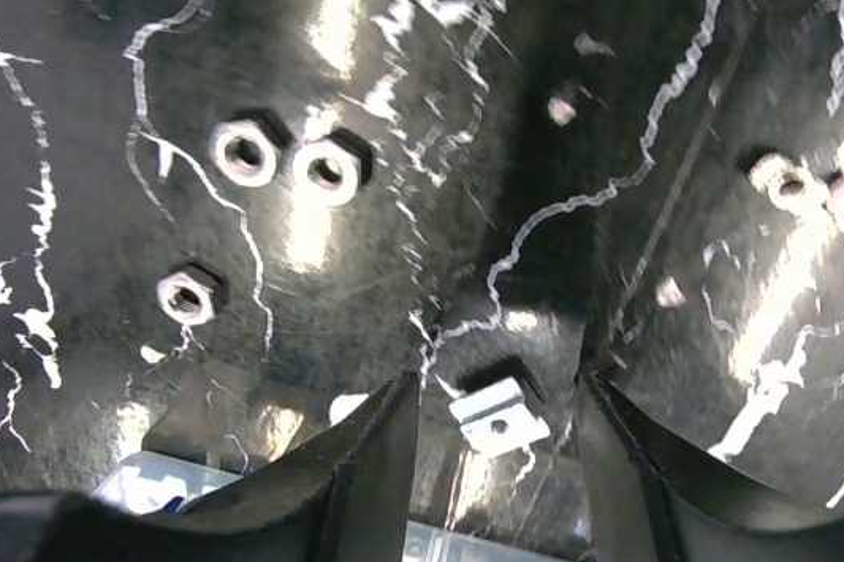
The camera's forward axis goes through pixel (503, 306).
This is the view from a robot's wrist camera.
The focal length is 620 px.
quick one: x, y, z of the hex nut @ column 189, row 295 from the camera in centimeters? axes x right, y up, z backward.
(-7.9, 0.3, -15.4)
